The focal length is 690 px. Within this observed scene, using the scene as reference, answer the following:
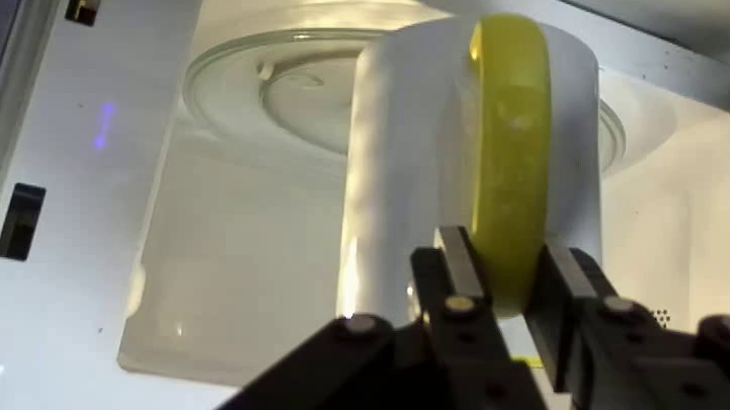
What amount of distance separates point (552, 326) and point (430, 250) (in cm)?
3.1

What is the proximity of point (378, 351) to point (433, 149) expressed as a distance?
75 mm

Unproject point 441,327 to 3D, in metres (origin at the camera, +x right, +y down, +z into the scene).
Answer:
(0.013, 0.021, 0.120)

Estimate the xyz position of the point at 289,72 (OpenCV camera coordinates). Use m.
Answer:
(-0.042, -0.074, 0.386)

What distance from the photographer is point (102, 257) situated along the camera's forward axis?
0.788 feet

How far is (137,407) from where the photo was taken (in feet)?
0.770

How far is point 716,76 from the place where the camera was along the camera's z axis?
0.364 m

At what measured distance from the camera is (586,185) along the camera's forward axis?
0.589 feet

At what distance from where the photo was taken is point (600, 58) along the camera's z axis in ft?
1.107

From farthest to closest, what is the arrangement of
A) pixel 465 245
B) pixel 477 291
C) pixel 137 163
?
pixel 137 163
pixel 465 245
pixel 477 291

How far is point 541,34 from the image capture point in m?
0.165

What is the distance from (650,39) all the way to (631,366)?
289mm

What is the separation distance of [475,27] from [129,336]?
6.66 inches

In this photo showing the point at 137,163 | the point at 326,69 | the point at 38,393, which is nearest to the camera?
the point at 38,393

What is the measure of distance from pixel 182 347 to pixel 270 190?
0.447 ft

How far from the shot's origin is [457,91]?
0.177 metres

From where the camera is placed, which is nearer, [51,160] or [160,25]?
[51,160]

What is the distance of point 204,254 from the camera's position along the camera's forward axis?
1.742 feet

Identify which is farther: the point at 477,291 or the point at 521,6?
the point at 521,6

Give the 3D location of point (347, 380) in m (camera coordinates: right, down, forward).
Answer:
(-0.003, 0.027, 0.106)

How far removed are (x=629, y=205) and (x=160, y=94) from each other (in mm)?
308

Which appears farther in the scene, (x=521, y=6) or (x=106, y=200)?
(x=521, y=6)

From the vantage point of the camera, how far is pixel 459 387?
0.097 m
